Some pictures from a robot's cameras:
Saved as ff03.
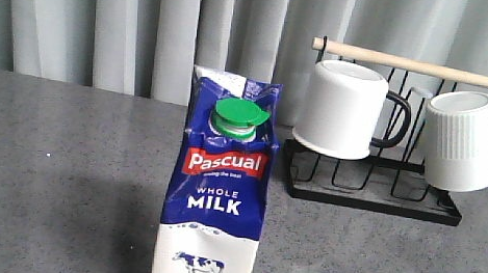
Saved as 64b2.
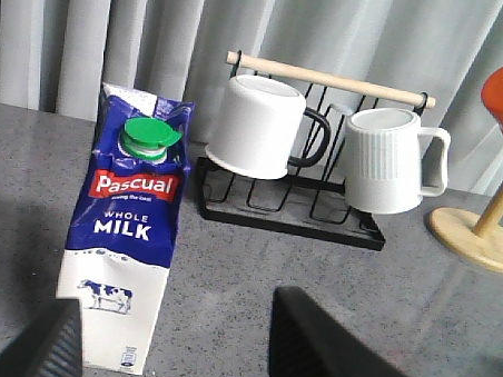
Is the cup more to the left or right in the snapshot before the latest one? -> Right
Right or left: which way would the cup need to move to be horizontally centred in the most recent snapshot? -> Left
